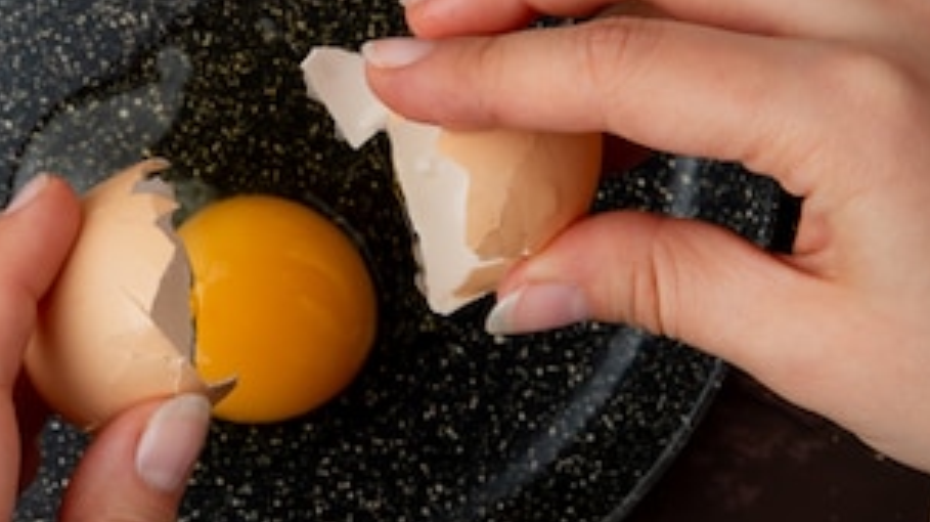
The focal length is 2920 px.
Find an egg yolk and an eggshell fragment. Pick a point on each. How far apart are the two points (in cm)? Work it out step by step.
Egg yolk: pixel (277, 305), depth ≈ 54.1 cm
Eggshell fragment: pixel (465, 182), depth ≈ 48.7 cm
Difference across the image ≈ 3.9 cm
Depth difference = 54.1 - 48.7 = 5.4 cm
Distance = √(difference across the image² + depth difference²) = √(3.9² + 5.4²) = 6.7 cm
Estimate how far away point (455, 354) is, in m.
0.571
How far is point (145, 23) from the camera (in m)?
0.572
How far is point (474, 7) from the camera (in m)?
0.500
